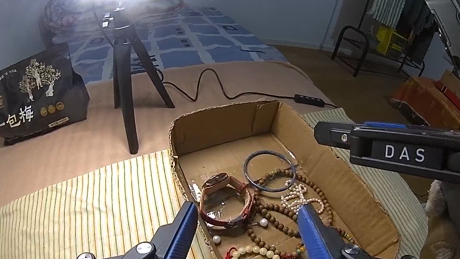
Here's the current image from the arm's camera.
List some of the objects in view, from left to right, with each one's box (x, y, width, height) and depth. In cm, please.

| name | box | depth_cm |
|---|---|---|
| black tripod | [103, 7, 72, 148] | 21.7 |
| brown wristwatch | [199, 173, 55, 55] | 23.1 |
| white pearl bracelet | [280, 183, 44, 31] | 26.1 |

